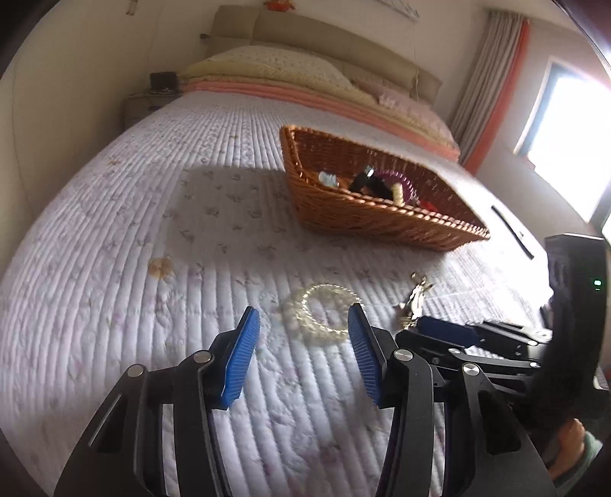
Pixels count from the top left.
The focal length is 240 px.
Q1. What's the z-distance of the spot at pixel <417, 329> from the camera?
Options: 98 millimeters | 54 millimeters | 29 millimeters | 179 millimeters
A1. 179 millimeters

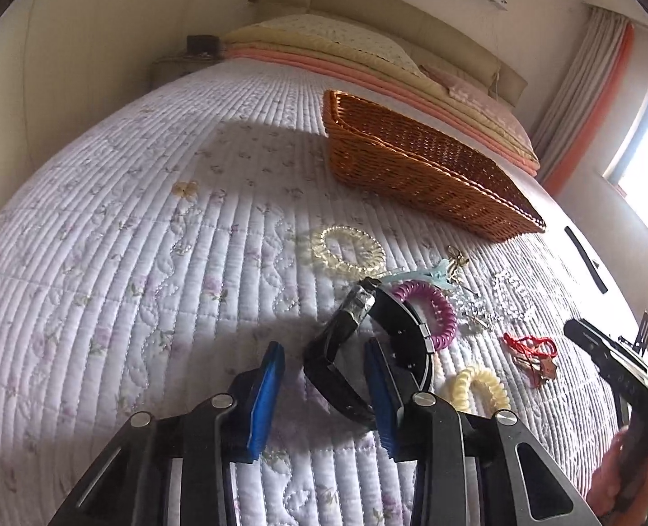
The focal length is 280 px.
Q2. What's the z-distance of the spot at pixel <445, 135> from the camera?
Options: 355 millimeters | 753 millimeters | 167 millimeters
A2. 355 millimeters

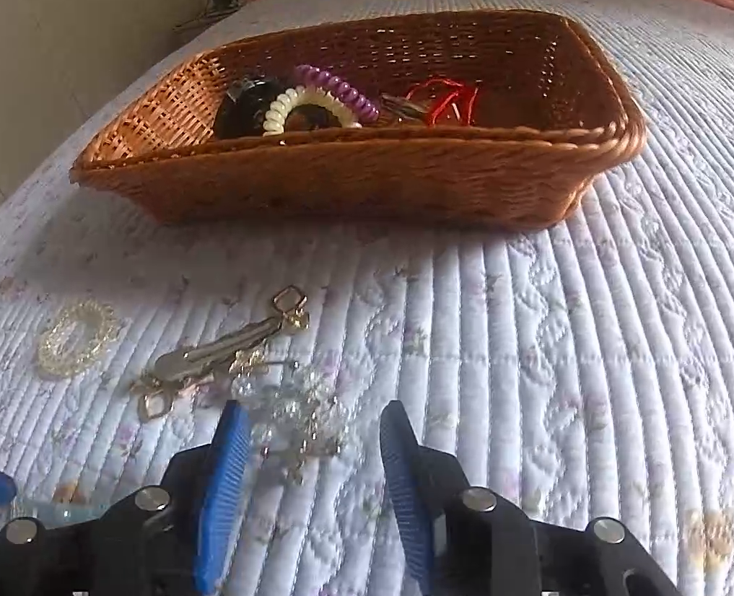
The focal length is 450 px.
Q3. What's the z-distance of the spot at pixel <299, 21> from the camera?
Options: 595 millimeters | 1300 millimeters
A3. 595 millimeters

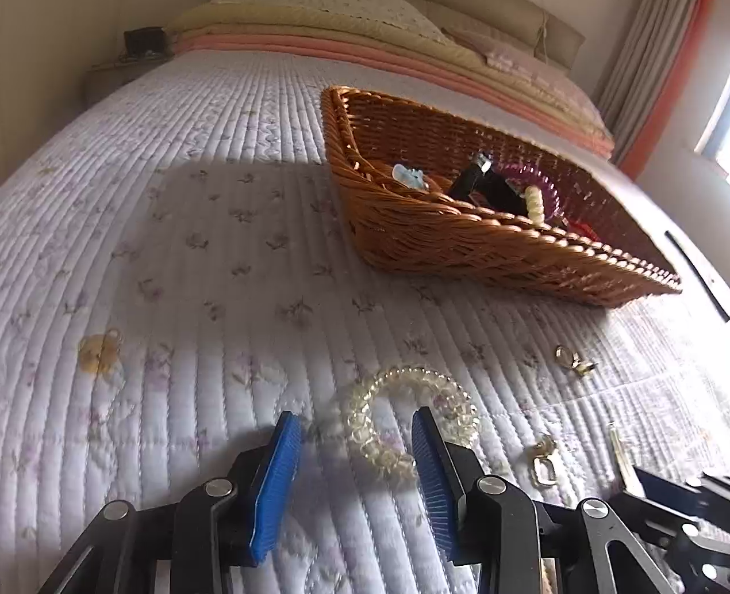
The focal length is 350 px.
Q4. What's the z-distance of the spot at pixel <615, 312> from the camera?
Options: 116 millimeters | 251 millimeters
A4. 251 millimeters

